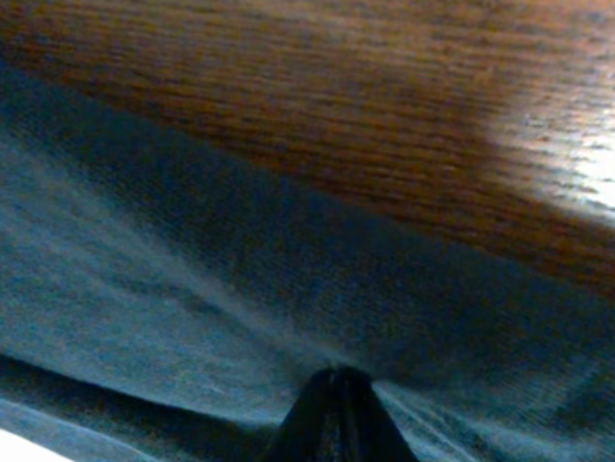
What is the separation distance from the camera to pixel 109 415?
129 millimetres

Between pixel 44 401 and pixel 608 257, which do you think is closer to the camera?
pixel 608 257

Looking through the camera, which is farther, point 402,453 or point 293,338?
point 293,338

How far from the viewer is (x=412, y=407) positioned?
8.3 cm

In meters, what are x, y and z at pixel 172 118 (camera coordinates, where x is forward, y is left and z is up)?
(0.075, 0.022, 0.018)

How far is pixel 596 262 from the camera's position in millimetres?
64

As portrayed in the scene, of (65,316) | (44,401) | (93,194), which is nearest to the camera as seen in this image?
(93,194)

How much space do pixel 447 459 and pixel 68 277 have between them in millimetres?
90

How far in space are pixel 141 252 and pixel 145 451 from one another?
77 millimetres

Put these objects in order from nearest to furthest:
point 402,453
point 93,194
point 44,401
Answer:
1. point 402,453
2. point 93,194
3. point 44,401

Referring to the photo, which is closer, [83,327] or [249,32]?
[249,32]

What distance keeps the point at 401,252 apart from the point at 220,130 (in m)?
0.035

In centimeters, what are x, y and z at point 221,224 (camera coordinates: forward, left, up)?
(7.8, 1.4, 0.1)

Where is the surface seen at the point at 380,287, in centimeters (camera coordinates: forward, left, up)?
(7.3, -1.2, -0.9)

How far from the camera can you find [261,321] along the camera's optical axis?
8.3cm

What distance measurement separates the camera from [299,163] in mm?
72

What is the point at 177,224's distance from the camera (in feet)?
0.260

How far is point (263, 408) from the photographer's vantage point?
10.5 cm

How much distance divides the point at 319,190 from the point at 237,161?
0.047ft

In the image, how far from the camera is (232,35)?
0.210 ft

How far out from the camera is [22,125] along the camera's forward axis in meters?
0.080

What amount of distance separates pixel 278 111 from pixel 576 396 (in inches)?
2.59

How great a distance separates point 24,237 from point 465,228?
0.089 metres
